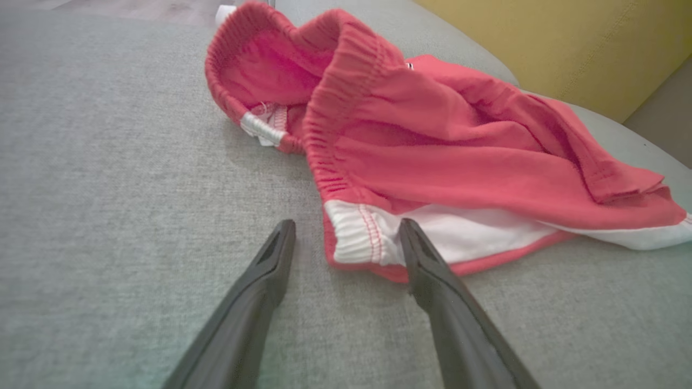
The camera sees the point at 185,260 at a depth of 9.2 cm.
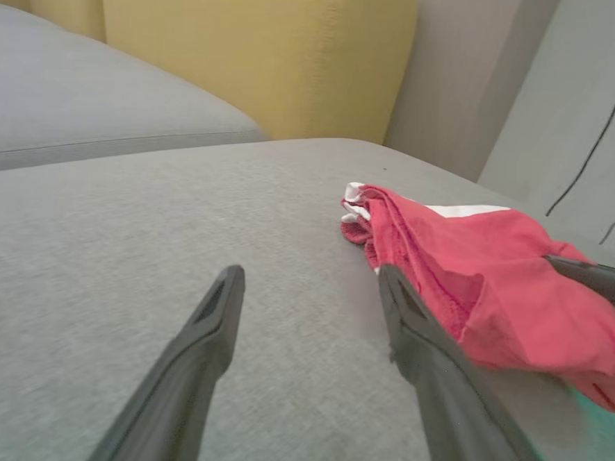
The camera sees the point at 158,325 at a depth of 15.6 cm.
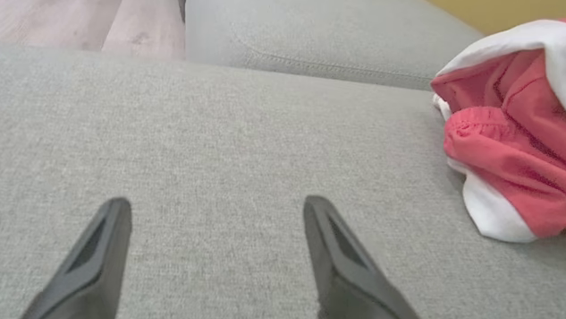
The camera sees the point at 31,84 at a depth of 28.3 cm.
